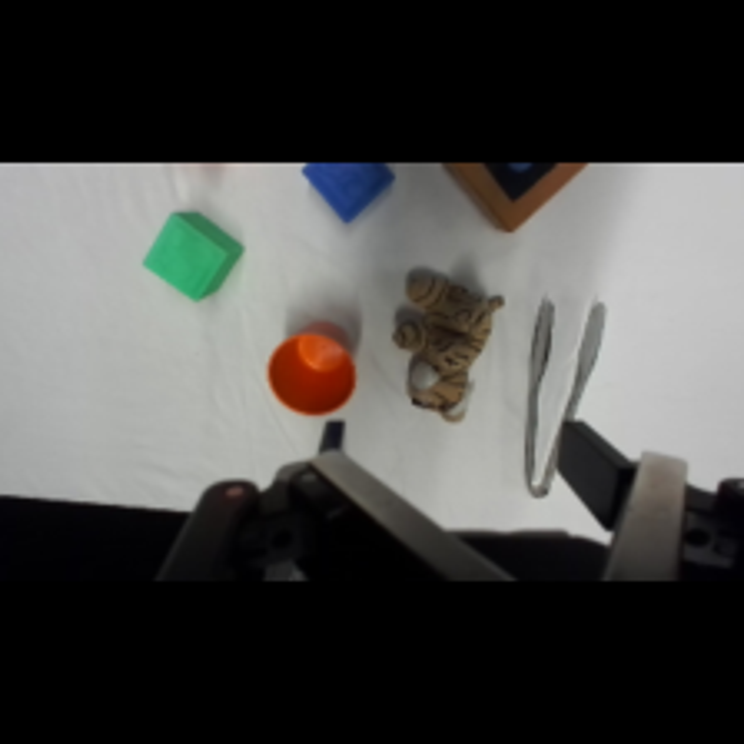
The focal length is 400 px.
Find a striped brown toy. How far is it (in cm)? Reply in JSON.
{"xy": [446, 337], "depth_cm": 38.6}
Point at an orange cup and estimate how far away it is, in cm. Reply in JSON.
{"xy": [310, 373], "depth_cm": 43.7}
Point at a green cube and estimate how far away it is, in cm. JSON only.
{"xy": [194, 254], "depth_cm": 35.9}
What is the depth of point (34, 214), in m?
0.395
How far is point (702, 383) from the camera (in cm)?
45.1
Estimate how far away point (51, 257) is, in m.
0.410
